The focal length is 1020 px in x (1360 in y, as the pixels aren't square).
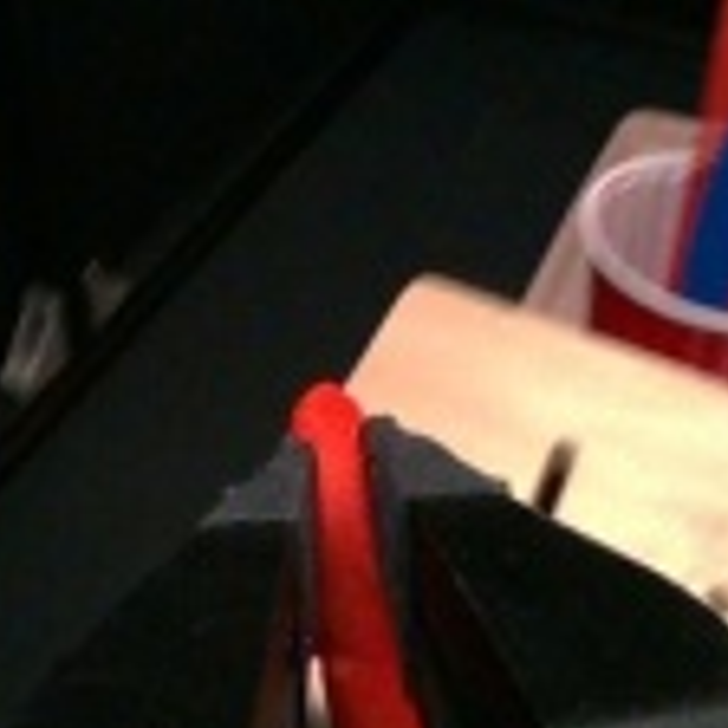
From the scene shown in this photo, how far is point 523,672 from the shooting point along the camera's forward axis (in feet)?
0.270

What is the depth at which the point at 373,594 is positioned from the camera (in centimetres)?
13.4

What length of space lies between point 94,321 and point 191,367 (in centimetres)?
7.1

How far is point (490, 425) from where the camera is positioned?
39.1 cm

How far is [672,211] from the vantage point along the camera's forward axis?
541 millimetres

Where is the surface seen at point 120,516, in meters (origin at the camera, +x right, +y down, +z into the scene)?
(-0.136, 0.063, 0.565)

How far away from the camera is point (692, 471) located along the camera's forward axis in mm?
372

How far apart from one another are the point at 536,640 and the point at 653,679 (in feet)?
0.035

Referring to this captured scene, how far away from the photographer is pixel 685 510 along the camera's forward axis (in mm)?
360

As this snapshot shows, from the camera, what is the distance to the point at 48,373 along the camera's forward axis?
63.0 centimetres

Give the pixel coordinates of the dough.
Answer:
(354,685)

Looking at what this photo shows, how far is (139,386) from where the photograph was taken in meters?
0.636

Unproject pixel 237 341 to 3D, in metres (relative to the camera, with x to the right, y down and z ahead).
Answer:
(-0.083, -0.012, 0.661)
